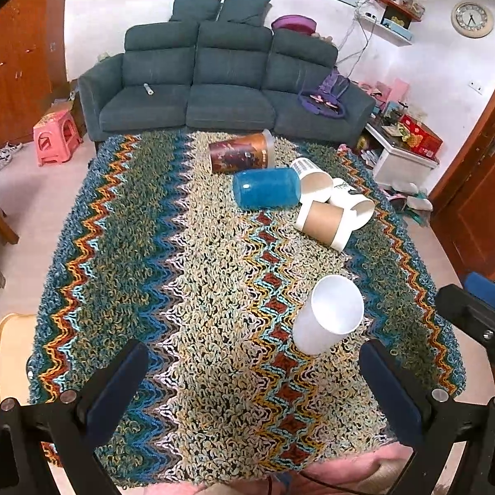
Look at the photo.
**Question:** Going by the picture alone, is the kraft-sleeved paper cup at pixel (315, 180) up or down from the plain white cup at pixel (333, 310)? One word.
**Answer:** up

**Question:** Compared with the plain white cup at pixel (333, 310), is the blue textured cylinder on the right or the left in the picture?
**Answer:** left

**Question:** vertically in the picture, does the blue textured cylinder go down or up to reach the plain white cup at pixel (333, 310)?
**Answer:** down

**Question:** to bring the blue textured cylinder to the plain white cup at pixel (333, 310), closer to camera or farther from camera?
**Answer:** closer

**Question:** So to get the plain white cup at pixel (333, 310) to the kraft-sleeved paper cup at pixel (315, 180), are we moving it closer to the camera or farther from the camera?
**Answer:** farther

